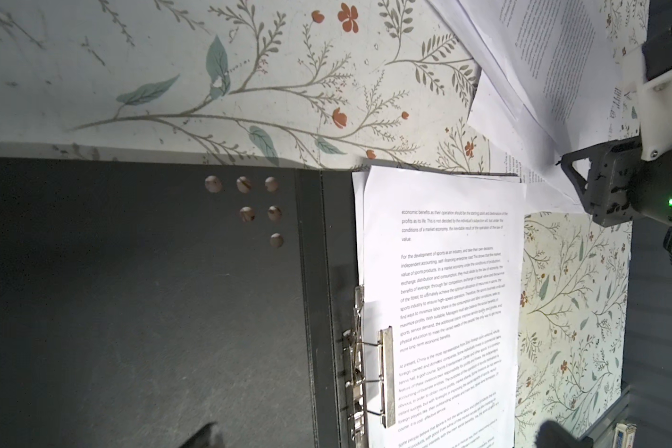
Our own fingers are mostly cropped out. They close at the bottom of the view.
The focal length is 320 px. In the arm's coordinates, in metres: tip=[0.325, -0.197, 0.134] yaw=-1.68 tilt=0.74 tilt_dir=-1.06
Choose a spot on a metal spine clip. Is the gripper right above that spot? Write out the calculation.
Metal spine clip: at (355, 381)
Going straight down, the gripper lands at: (259, 342)
Error right in the image ≈ 0.066 m
Error up in the image ≈ -0.039 m
Image right, in the arm's axes = (cos(yaw), sin(yaw)) = (cos(-1.68), sin(-1.68)) = (-0.109, -0.994)
Image up, in the arm's axes = (-sin(yaw), cos(yaw)) = (0.994, -0.109)
Move = error right * image right + error up * image up = 0.066 * (-0.109, -0.994) + (-0.039) * (0.994, -0.109) = (-0.046, -0.061) m
Target = tip + move = (0.325, -0.197) + (-0.046, -0.061) = (0.279, -0.258) m
Length of the move = sqrt((-0.046)^2 + (-0.061)^2) = 0.076 m
Lined up (within 0.02 m)? 0.076 >= 0.02, so no
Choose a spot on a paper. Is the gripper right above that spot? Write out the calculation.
Paper: at (443, 225)
Going straight down, the gripper lands at: (259, 342)
Error right in the image ≈ 0.153 m
Error up in the image ≈ 0.065 m
Image right, in the arm's axes = (cos(yaw), sin(yaw)) = (cos(-1.68), sin(-1.68)) = (-0.109, -0.994)
Image up, in the arm's axes = (-sin(yaw), cos(yaw)) = (0.994, -0.109)
Move = error right * image right + error up * image up = 0.153 * (-0.109, -0.994) + 0.065 * (0.994, -0.109) = (0.048, -0.159) m
Target = tip + move = (0.325, -0.197) + (0.048, -0.159) = (0.373, -0.356) m
Length of the move = sqrt(0.048^2 + (-0.159)^2) = 0.166 m
Lined up (within 0.02 m)? 0.166 >= 0.02, so no
